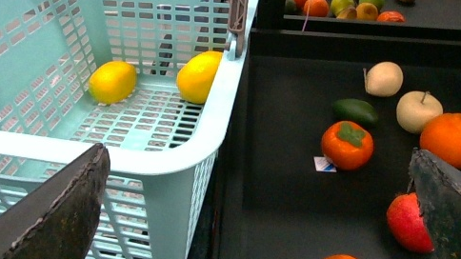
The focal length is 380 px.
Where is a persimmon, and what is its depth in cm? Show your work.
Pixel: (345, 144)
Edges: (329, 127), (365, 163)
Size in pixels = √((365 - 329)² + (163 - 127)²) = 51 px
Actual size ≈ 8.4 cm
Distance = focal length · actual size / size in pixels = 380 · 8.4 / 51 = 62.6 cm
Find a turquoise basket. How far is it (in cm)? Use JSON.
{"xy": [165, 137], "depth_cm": 49.2}
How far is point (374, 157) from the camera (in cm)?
69.5
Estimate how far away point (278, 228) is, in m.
0.565
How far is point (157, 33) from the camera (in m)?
0.561
